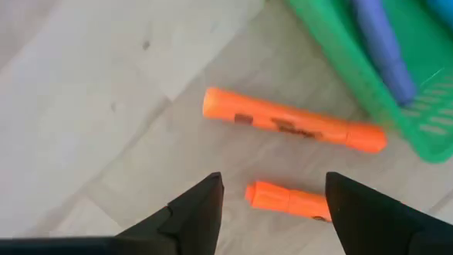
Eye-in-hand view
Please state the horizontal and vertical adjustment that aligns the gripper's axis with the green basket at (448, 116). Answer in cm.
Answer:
It's 9.4 cm to the right and 2.2 cm up in the gripper's frame.
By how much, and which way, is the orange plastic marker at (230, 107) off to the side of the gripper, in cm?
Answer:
2.2 cm to the left, approximately.
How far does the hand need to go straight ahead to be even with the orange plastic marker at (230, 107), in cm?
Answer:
About 5.1 cm, forward only.
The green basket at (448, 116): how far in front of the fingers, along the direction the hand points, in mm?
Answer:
Something like 29 mm.
